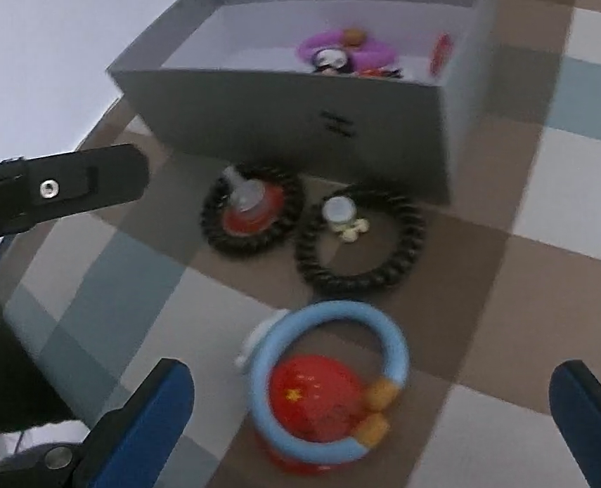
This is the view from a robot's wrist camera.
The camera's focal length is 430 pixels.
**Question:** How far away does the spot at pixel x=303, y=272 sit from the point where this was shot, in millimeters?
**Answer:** 171 millimeters.

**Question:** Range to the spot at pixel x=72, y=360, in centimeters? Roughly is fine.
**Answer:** About 19 centimeters.

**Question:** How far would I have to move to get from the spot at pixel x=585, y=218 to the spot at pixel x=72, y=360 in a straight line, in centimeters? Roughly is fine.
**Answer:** Estimated: 24 centimeters.

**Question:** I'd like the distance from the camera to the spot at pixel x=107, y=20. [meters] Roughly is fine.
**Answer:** Close to 0.90 meters.

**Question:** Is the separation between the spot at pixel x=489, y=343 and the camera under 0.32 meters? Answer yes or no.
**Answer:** yes

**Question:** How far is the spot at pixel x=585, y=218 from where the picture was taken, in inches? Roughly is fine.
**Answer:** Looks like 6 inches.

